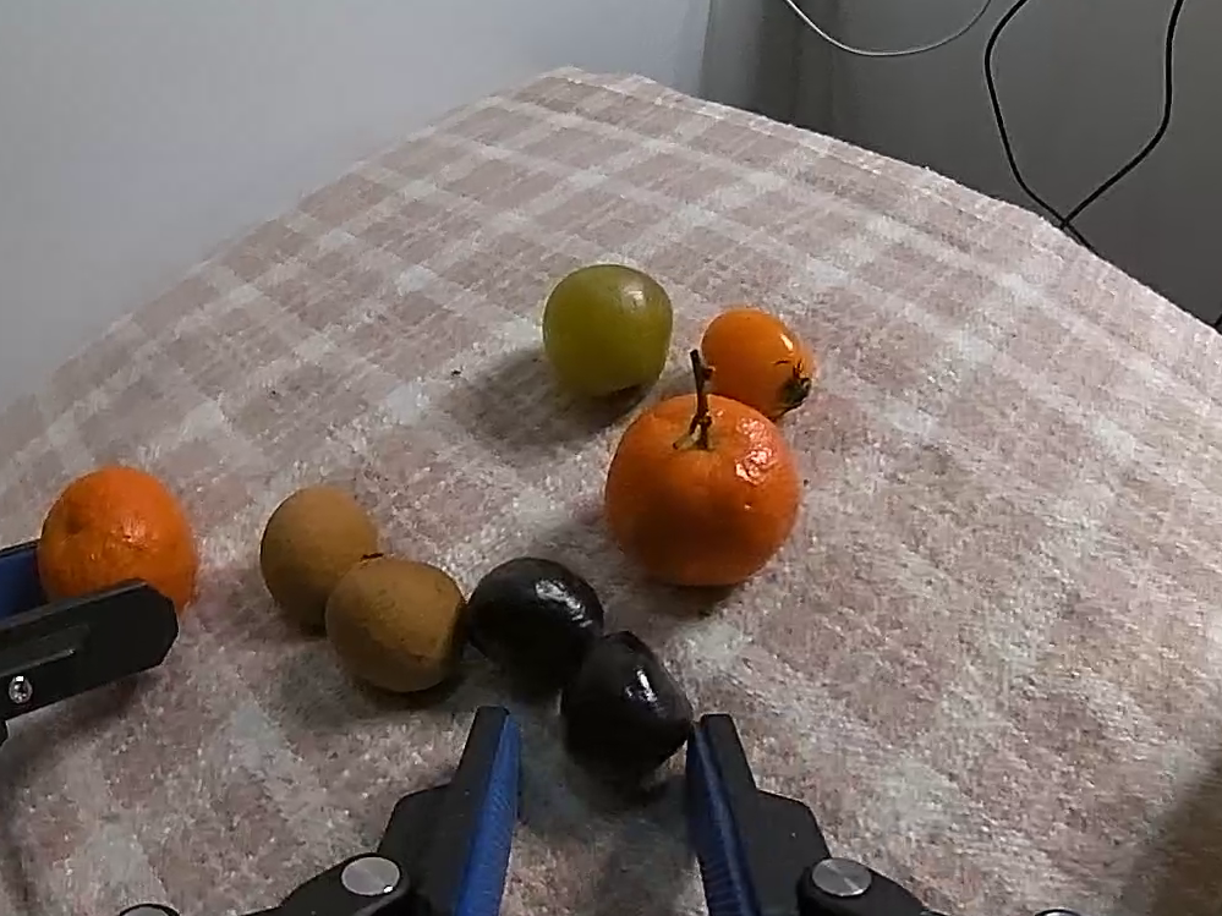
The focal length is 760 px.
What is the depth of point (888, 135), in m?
0.484
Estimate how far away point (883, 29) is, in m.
0.427
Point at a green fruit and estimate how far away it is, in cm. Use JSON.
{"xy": [607, 328], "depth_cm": 16.7}
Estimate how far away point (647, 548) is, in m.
0.142
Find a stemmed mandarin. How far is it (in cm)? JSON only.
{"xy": [699, 493], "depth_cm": 13.3}
